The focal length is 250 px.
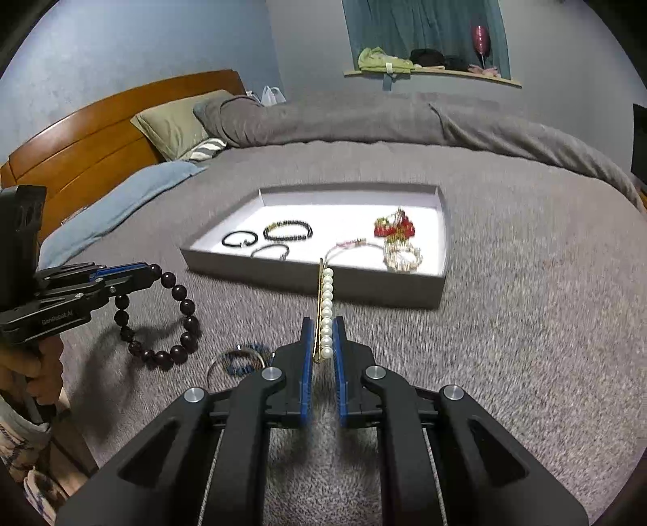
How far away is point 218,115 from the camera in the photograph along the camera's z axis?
97.8 cm

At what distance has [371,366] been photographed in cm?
8.1

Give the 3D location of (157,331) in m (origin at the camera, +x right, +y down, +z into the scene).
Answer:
(-0.163, 0.066, 0.206)

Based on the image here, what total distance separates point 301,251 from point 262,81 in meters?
2.237

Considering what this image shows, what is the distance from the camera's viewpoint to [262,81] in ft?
5.699

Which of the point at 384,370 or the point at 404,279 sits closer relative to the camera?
the point at 384,370

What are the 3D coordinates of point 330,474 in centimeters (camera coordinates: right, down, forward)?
(0.6, 11.2, 9.9)

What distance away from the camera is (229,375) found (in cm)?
16.1

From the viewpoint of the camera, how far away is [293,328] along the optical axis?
19.0 centimetres

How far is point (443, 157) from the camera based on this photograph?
50.1cm

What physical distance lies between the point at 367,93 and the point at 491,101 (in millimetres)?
688

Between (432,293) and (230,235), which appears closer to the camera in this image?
(432,293)

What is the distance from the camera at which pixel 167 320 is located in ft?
0.713

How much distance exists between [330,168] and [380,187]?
0.787 feet

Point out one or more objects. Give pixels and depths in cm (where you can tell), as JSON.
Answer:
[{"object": "black bead bracelet", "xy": [288, 230]}, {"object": "dark bead bracelet", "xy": [162, 319]}, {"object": "grey bedspread", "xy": [526, 323], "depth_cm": 14.1}, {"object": "blue bead strand", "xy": [253, 358]}, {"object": "tray", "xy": [307, 279], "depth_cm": 21.0}, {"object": "pearl hair clip", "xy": [326, 307], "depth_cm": 13.2}]

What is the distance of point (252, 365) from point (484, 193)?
403 mm

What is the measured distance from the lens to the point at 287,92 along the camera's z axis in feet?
6.752

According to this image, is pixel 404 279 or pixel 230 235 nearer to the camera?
pixel 404 279
